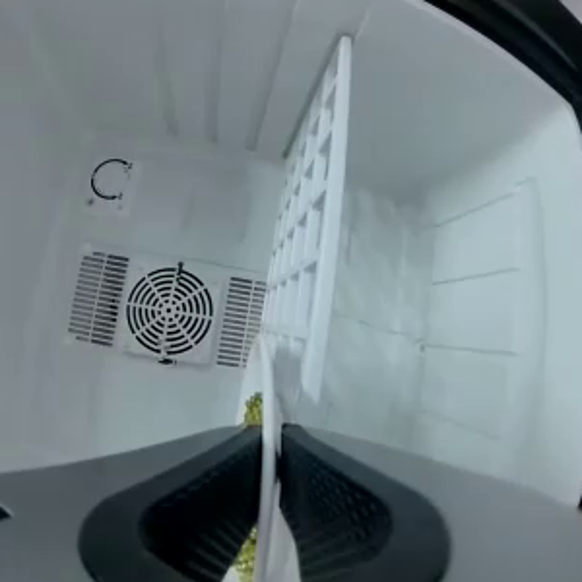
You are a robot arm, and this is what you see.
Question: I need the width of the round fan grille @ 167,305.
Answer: roughly 8.3cm

